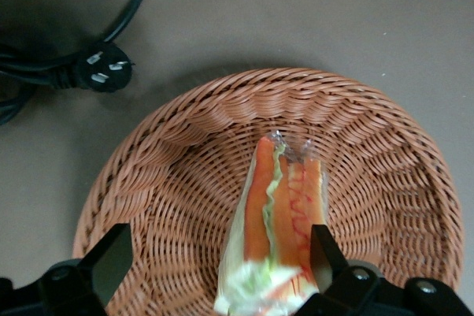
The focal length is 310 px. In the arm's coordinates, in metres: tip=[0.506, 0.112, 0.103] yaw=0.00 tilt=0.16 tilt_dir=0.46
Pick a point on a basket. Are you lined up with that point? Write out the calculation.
Basket: at (370, 152)
Where the gripper would land: (215, 187)
Error right in the picture ≈ 0.131 m
Error up in the picture ≈ 0.025 m
Picture right, in the arm's axes = (cos(yaw), sin(yaw)) = (cos(0.00), sin(0.00)) = (1.000, 0.000)
Picture up, in the arm's axes = (-sin(yaw), cos(yaw)) = (0.000, 1.000)
Move = error right × picture right + error up × picture up = 0.131 × (1.000, 0.000) + 0.025 × (0.000, 1.000) = (0.131, 0.025) m
Goal = tip + move = (0.506, 0.112) + (0.131, 0.025) = (0.637, 0.137) m
Length of the move = √(0.131² + 0.025²) = 0.133 m
Lined up (within 0.02 m)? 0.133 ≥ 0.02, so no
